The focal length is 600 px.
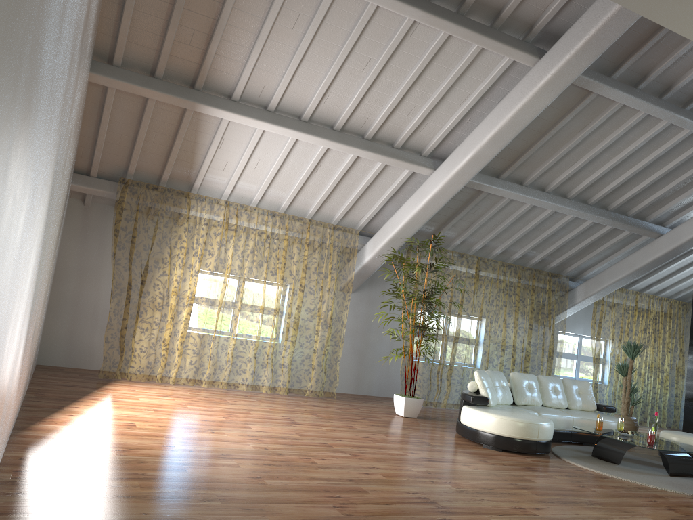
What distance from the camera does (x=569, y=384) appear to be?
27.6ft

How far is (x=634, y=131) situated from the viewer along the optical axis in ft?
25.6

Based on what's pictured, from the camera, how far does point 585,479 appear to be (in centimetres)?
555

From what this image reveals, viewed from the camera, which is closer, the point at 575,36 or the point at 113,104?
the point at 575,36

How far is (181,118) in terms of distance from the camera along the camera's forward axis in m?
7.10

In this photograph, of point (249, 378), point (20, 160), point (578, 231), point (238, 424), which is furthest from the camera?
point (249, 378)

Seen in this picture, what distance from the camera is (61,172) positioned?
4085 mm

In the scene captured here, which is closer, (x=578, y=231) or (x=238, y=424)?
(x=238, y=424)

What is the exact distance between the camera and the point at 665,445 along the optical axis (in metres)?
6.40

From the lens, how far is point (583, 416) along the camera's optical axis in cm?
779

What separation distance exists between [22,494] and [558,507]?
3.48 m

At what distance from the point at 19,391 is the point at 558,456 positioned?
5.31 meters

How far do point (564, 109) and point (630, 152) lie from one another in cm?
140

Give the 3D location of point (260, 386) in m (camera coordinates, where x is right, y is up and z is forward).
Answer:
(-1.98, -2.91, 13.76)

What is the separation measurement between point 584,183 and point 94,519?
780cm

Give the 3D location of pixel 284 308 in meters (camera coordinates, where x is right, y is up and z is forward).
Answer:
(-1.47, -1.15, 14.21)

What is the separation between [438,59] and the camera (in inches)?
259

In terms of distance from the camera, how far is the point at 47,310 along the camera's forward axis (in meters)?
8.10

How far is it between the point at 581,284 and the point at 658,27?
549 cm

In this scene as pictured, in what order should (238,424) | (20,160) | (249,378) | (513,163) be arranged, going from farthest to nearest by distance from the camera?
(249,378) > (513,163) > (238,424) > (20,160)

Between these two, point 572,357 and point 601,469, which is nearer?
point 601,469

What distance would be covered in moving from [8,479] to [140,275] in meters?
12.6

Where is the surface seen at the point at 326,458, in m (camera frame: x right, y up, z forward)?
(-0.16, -1.60, 4.84)
